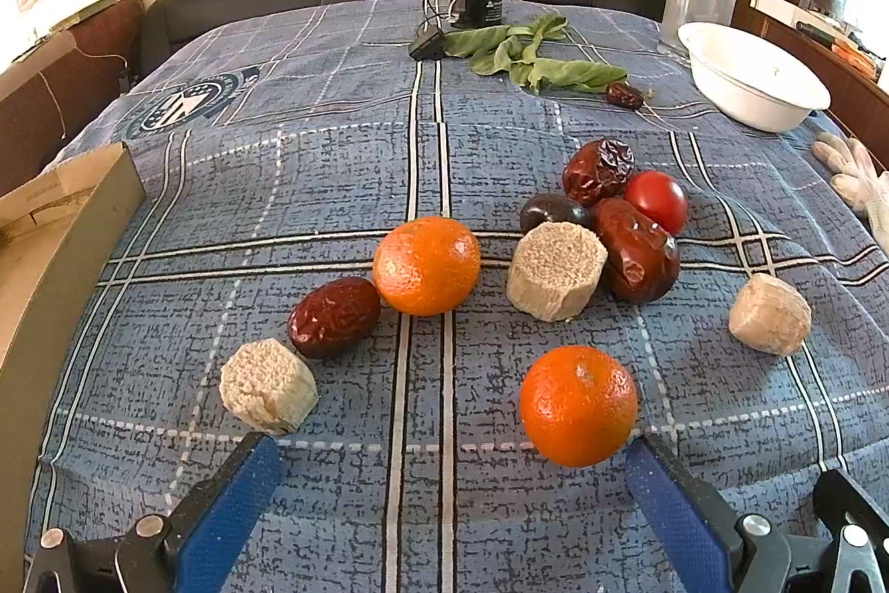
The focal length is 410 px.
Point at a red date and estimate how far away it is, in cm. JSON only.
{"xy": [334, 316], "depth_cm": 12.1}
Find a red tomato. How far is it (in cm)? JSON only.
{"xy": [656, 200], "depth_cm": 15.1}
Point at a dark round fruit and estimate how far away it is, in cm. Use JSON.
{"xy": [553, 210], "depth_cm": 14.9}
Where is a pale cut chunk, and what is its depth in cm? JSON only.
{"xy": [267, 384], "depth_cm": 10.7}
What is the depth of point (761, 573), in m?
0.046
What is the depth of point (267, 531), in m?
0.096
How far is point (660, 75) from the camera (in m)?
0.289
